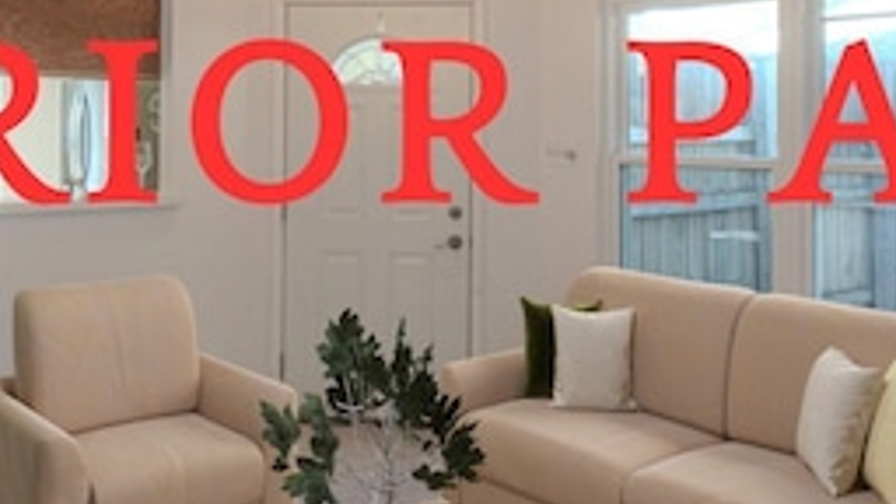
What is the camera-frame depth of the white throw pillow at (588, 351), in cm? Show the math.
Opposite edges: (596, 310), (596, 410)
Actual size across the view ≈ 35.7 cm
Size in pixels = 410 - 310 = 100 px
Focal length ≈ 1000 px
Distance = focal length · actual size / size in pixels = 1000 · 35.7 / 100 = 357.0 cm
